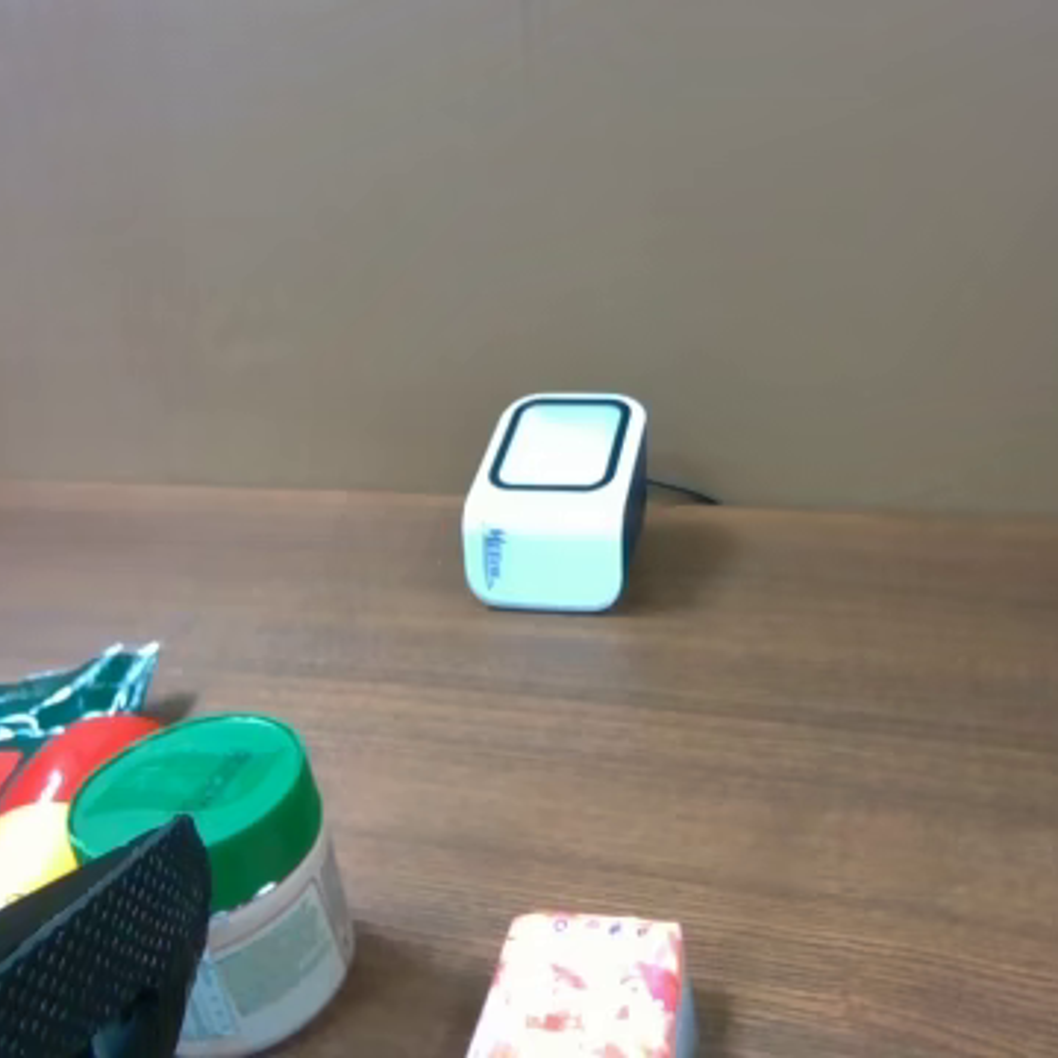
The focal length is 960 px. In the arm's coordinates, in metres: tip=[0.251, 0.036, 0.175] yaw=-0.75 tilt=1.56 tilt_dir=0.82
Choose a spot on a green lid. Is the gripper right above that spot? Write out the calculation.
Green lid: at (216, 768)
Going straight down, the gripper lands: below the picture
Error right in the picture ≈ -0.138 m
Error up in the picture ≈ 0.151 m
Picture right, in the arm's axes = (cos(yaw), sin(yaw)) = (cos(-0.75), sin(-0.75)) = (0.732, -0.682)
Picture up, in the arm's axes = (-sin(yaw), cos(yaw)) = (0.682, 0.732)
Move = error right × picture right + error up × picture up = -0.138 × (0.732, -0.682) + 0.151 × (0.682, 0.732) = (0.002, 0.205) m
New position = tip + move = (0.251, 0.036) + (0.002, 0.205) = (0.253, 0.241) m
Length of the move = √(0.002² + 0.205²) = 0.205 m
Lined up (within 0.02 m)? 0.205 ≥ 0.02, so no
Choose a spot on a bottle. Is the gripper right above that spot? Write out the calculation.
Bottle: at (24, 856)
Going straight down, the gripper lands: below the picture
Error right in the picture ≈ -0.201 m
Error up in the picture ≈ 0.145 m
Picture right, in the arm's axes = (cos(yaw), sin(yaw)) = (cos(-0.75), sin(-0.75)) = (0.732, -0.682)
Picture up, in the arm's axes = (-sin(yaw), cos(yaw)) = (0.682, 0.732)
Move = error right × picture right + error up × picture up = -0.201 × (0.732, -0.682) + 0.145 × (0.682, 0.732) = (-0.048, 0.243) m
New position = tip + move = (0.251, 0.036) + (-0.048, 0.243) = (0.203, 0.279) m
Length of the move = √((-0.048)² + 0.243²) = 0.248 m
Lined up (within 0.02 m)? 0.248 ≥ 0.02, so no
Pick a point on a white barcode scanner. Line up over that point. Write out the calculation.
White barcode scanner: at (553, 498)
Going straight down, the gripper lands: below the picture
Error right in the picture ≈ -0.068 m
Error up in the picture ≈ 0.400 m
Picture right, in the arm's axes = (cos(yaw), sin(yaw)) = (cos(-0.75), sin(-0.75)) = (0.732, -0.682)
Picture up, in the arm's axes = (-sin(yaw), cos(yaw)) = (0.682, 0.732)
Move = error right × picture right + error up × picture up = -0.068 × (0.732, -0.682) + 0.400 × (0.682, 0.732) = (0.223, 0.339) m
New position = tip + move = (0.251, 0.036) + (0.223, 0.339) = (0.474, 0.375) m
Length of the move = √(0.223² + 0.339²) = 0.406 m
Lined up to begin with (within 0.02 m)? 0.406 ≥ 0.02, so no
